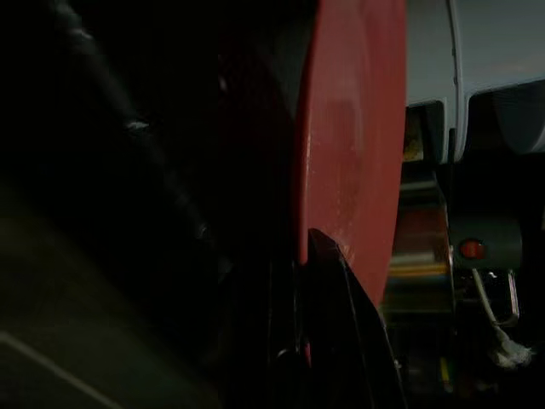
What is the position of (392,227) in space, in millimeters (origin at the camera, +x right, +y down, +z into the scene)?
(100, 24, 300)

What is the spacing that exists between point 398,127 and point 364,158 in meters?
0.075

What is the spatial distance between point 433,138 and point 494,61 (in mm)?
122

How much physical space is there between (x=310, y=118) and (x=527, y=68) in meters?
0.376

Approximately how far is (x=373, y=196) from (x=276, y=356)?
0.173m

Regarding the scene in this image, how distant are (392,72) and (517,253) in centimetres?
51.2

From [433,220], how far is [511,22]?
21.0 cm

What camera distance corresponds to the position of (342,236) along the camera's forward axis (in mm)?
178

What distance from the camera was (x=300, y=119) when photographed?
77mm

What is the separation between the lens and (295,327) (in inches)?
2.73

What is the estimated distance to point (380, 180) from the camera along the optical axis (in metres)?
0.232

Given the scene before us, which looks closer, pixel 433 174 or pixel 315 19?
pixel 315 19

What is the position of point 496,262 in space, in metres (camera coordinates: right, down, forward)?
(0.378, 0.109, 0.593)

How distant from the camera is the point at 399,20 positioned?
0.206 m

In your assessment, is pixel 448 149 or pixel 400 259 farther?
pixel 448 149

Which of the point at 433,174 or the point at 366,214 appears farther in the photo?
the point at 433,174

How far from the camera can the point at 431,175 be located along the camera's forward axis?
1.168 ft

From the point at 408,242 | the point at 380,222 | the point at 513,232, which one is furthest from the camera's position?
the point at 513,232

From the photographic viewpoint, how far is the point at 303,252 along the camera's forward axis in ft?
0.278

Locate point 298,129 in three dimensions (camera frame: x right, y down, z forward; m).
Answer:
(0.005, -0.016, 0.078)

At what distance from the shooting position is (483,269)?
61.9cm

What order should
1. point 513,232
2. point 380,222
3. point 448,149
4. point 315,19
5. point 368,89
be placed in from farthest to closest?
point 513,232, point 448,149, point 380,222, point 368,89, point 315,19

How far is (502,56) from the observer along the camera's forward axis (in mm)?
344
